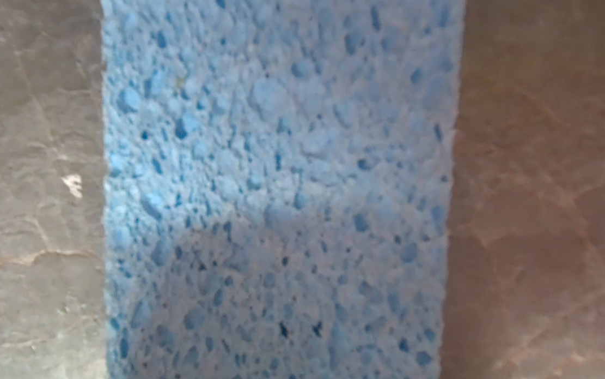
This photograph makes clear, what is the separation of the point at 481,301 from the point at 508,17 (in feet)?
0.216

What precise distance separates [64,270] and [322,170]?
0.070 metres

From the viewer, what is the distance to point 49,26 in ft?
0.291

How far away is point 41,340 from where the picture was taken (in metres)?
0.087

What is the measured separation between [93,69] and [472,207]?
0.100m

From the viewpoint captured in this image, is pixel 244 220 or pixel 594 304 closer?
pixel 244 220

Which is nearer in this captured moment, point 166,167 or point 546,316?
point 166,167

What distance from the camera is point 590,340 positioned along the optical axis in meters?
0.100

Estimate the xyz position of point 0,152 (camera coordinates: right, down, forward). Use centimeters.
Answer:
(-7.7, -0.9, 8.7)

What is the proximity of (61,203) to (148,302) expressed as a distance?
0.038m

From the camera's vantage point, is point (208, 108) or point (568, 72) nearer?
point (208, 108)

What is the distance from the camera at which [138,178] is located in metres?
0.073

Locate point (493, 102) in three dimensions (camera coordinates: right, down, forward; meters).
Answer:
(0.046, -0.019, 0.098)

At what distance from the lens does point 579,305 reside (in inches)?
3.94

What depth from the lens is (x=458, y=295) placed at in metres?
0.097

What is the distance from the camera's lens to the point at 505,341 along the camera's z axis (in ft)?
0.322

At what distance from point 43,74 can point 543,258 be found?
0.133 metres

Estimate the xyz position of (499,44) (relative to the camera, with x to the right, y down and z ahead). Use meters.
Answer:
(0.047, -0.032, 0.098)

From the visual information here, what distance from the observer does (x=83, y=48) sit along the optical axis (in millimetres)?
89

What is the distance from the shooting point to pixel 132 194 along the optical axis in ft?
0.240

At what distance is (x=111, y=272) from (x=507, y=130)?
0.099 m
